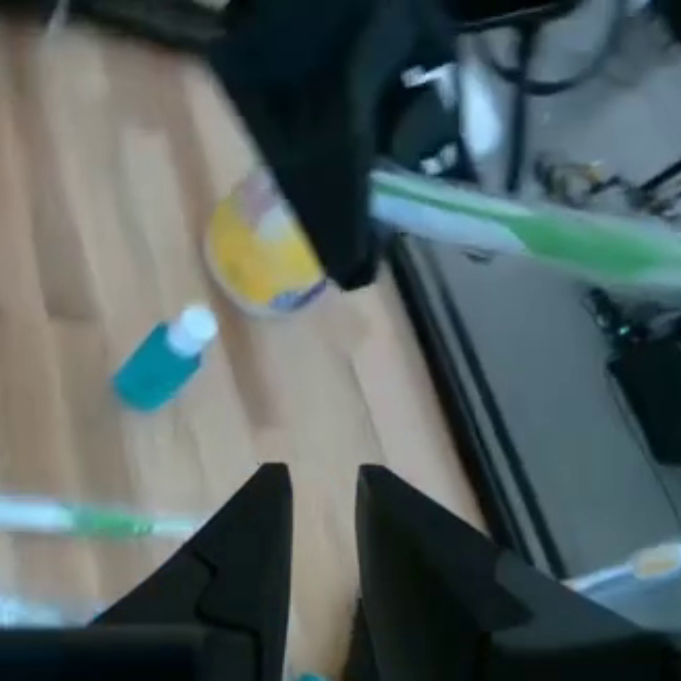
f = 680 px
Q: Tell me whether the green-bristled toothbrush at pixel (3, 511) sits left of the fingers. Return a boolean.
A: true
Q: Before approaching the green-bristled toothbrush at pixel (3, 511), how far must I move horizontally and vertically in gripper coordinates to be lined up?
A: To center the green-bristled toothbrush at pixel (3, 511) on the tool axis, the gripper moves 150 mm left and 141 mm down.
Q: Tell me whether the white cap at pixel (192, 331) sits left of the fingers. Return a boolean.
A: true
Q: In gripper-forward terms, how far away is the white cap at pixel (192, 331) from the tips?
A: The approach depth from the fingertips to the white cap at pixel (192, 331) is about 271 mm.
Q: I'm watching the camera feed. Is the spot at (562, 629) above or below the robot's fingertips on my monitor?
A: The spot at (562, 629) appears below the robot's fingertips in the photo.
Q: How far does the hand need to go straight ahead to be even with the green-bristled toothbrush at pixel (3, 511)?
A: The forward distance from the fingertips along the gripper's axis to the green-bristled toothbrush at pixel (3, 511) is 220 mm.
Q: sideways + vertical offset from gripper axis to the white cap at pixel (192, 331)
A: To line the gripper up with the white cap at pixel (192, 331) in its own frame, it should move 50 mm left and 55 mm down.
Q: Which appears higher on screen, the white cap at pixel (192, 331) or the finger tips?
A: In the photo, the white cap at pixel (192, 331) appears higher than the finger tips.
